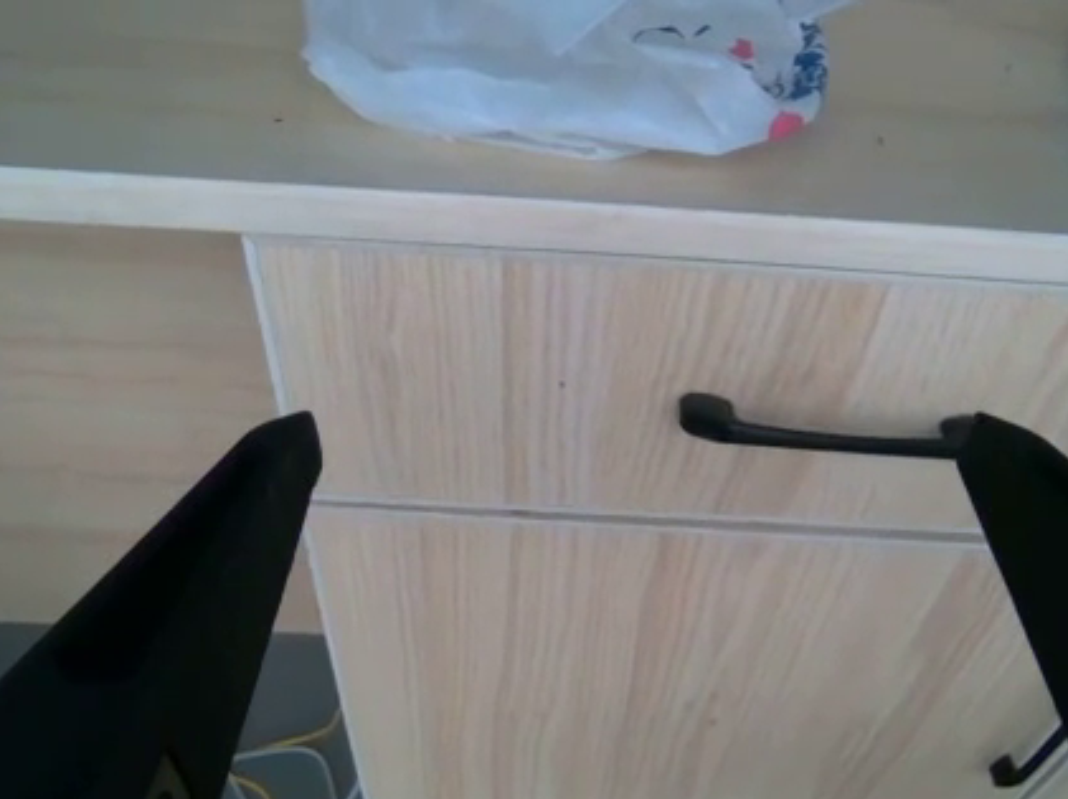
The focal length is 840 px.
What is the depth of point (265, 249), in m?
0.270
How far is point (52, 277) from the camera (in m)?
0.826
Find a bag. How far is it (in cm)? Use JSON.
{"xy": [577, 77], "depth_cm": 27.6}
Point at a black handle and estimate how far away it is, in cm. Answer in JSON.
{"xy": [1010, 774], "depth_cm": 51.9}
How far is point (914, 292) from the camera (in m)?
0.282
